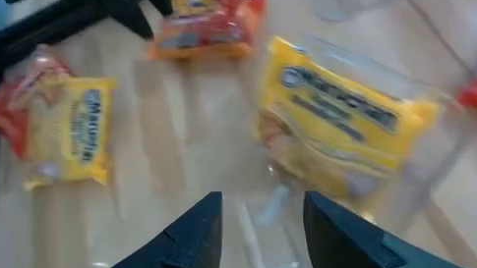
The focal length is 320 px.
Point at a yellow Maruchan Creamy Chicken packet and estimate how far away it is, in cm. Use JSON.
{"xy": [70, 107], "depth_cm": 38.3}
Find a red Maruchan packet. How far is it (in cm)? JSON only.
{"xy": [212, 25], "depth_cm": 37.6}
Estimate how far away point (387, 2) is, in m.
0.368
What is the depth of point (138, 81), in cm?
43.7
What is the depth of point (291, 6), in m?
0.408
